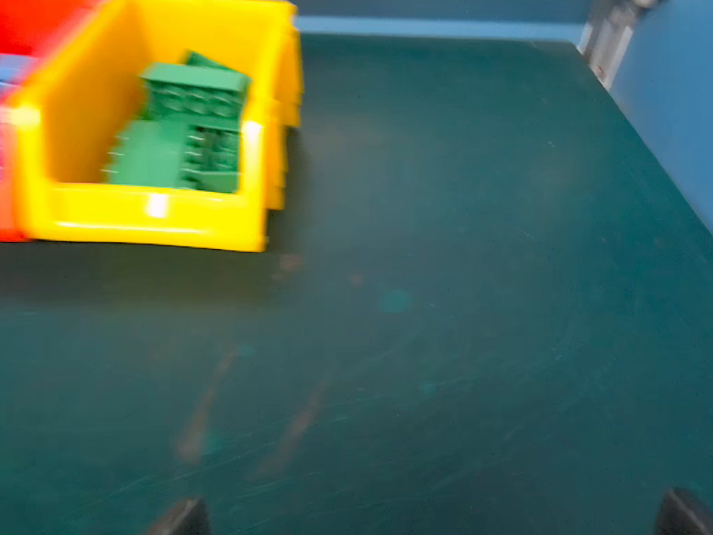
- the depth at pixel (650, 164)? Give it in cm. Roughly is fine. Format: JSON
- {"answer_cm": 37}
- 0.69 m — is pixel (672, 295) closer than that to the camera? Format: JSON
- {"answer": true}
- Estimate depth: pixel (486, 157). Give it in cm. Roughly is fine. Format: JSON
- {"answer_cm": 37}
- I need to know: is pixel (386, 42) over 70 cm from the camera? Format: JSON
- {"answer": false}
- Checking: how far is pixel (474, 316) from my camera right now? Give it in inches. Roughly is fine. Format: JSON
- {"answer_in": 11}
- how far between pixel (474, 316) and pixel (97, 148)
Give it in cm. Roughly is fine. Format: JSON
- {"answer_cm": 25}
